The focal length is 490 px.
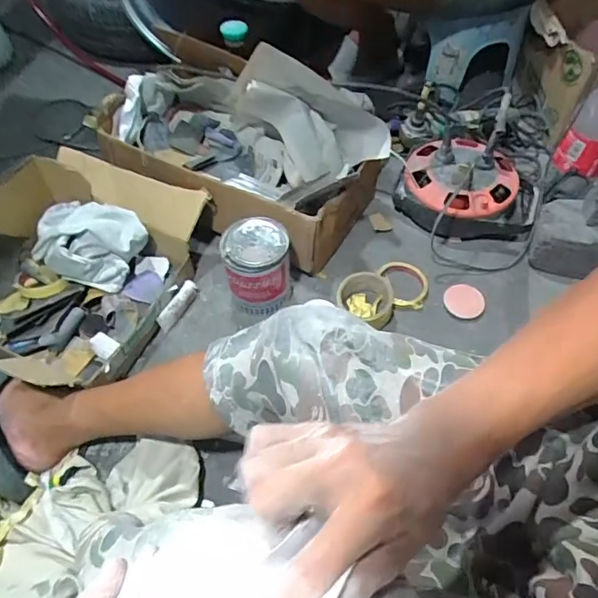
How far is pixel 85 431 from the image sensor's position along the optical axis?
2.124 ft

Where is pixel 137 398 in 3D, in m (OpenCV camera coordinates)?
(-0.193, 0.119, 0.583)

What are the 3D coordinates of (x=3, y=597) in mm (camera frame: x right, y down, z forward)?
(-324, 328, 534)

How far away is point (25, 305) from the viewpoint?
2.572 ft

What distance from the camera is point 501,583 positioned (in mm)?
358

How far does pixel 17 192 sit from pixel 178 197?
0.265 metres

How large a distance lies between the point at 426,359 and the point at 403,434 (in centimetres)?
18.0

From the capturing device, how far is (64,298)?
77.3 cm

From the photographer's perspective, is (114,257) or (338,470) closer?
(338,470)

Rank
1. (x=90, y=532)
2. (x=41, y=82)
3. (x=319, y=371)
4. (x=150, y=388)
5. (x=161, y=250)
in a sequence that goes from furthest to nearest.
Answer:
(x=41, y=82) > (x=161, y=250) > (x=150, y=388) > (x=319, y=371) > (x=90, y=532)

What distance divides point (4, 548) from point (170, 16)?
98.0 centimetres

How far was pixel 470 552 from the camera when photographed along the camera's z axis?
38.0 cm

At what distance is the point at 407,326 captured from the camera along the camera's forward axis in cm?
82.6

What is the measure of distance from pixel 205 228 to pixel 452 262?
45.7 centimetres

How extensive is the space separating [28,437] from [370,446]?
571 mm

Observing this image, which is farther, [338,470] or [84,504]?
[84,504]

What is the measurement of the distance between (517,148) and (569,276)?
323mm

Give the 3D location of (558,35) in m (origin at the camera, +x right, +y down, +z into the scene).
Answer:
(0.490, -0.498, 0.919)

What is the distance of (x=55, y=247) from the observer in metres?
0.750

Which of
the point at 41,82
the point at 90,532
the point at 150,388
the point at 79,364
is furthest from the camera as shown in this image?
the point at 41,82

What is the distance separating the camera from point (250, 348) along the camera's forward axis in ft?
1.688

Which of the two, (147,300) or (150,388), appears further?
(147,300)

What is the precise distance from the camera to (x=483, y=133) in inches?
38.12
